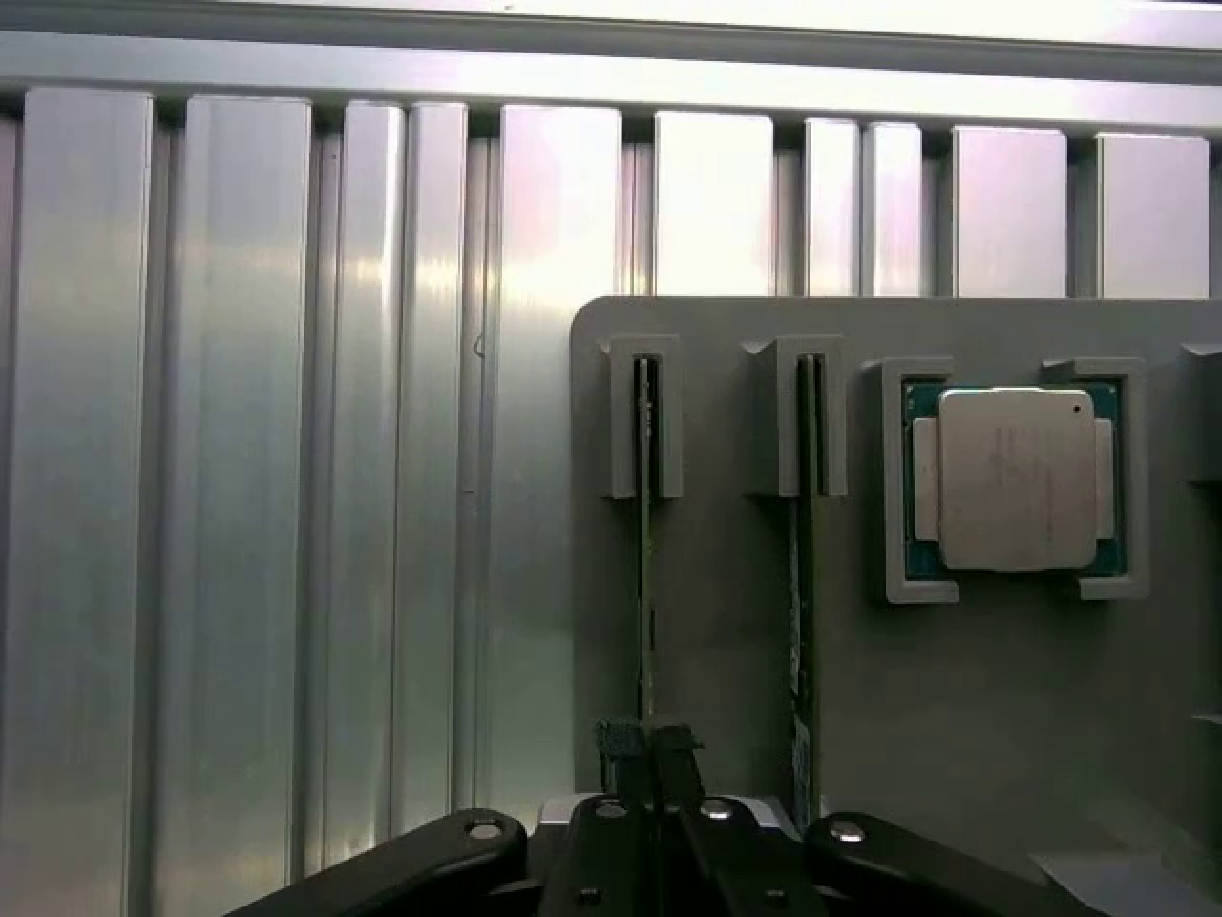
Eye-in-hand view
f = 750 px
Operator: What is the depth value of the square silver processor chip at (1016,447)?
Robot: 17.5 centimeters
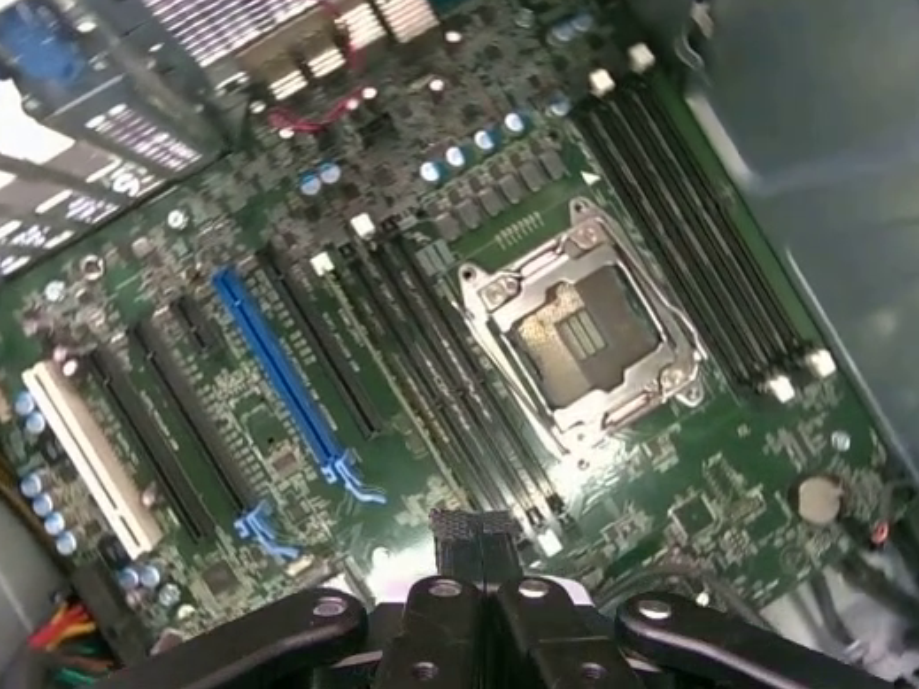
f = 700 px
Operator: What is the depth value of the motherboard at (498,289)?
Robot: 29.0 centimeters
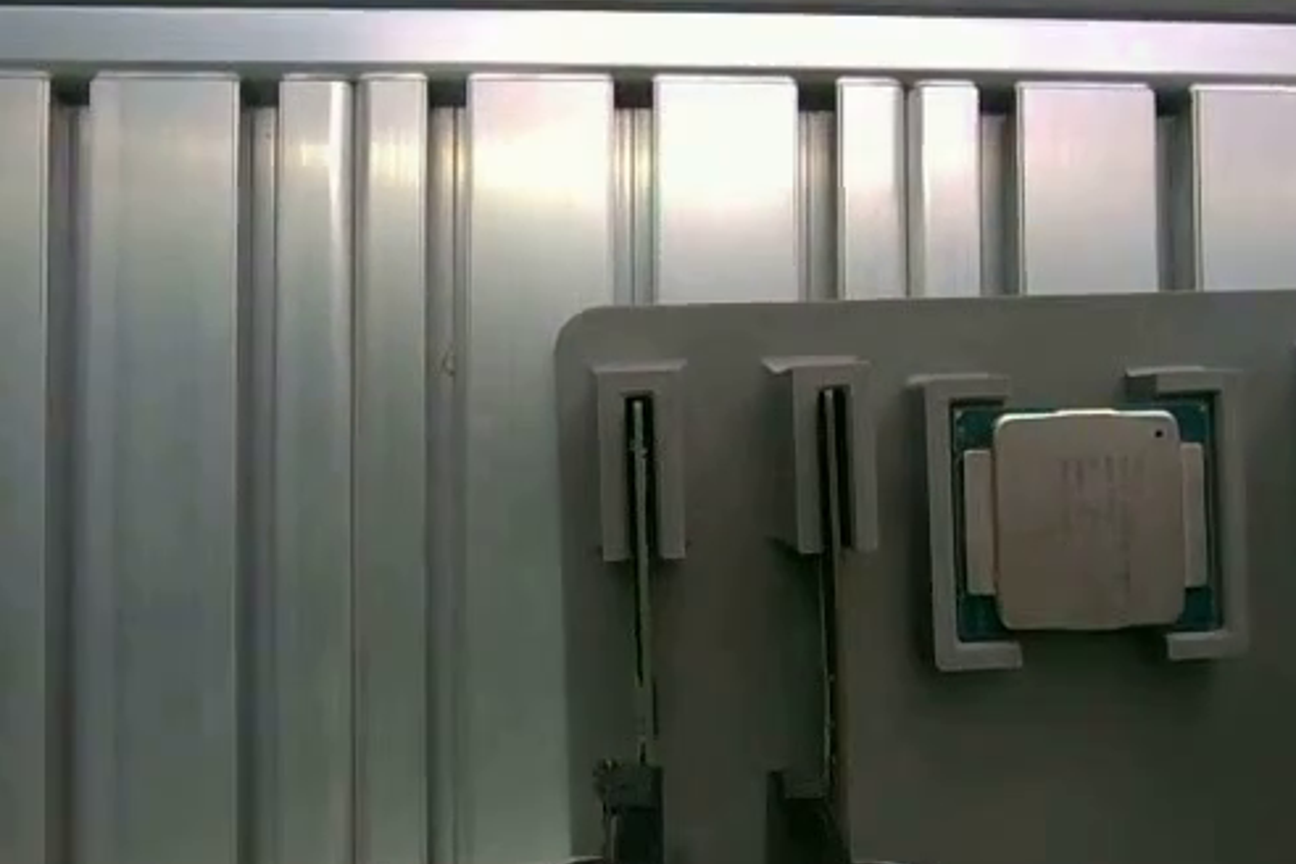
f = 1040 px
Operator: What is the depth value of the square silver processor chip at (1091,554)?
Robot: 20.3 centimeters
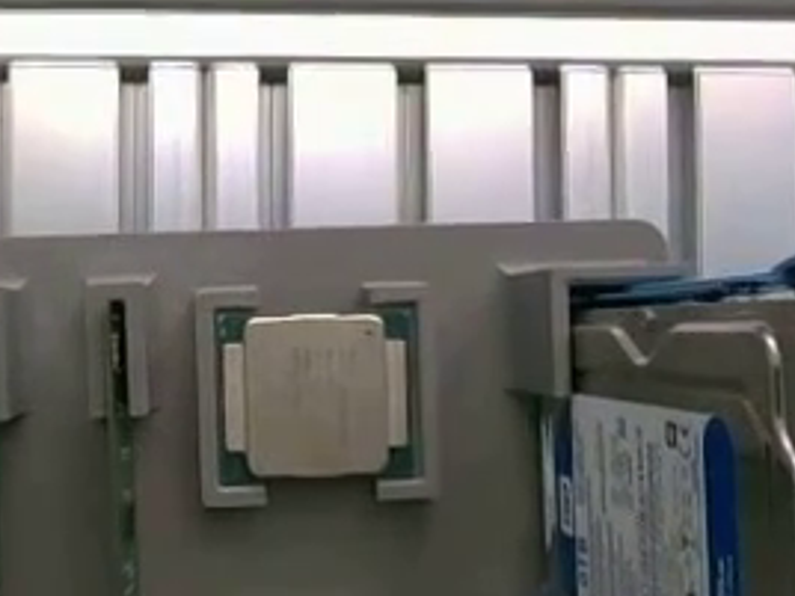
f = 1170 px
Operator: What is the depth value of the square silver processor chip at (315,366)?
Robot: 31.3 centimeters
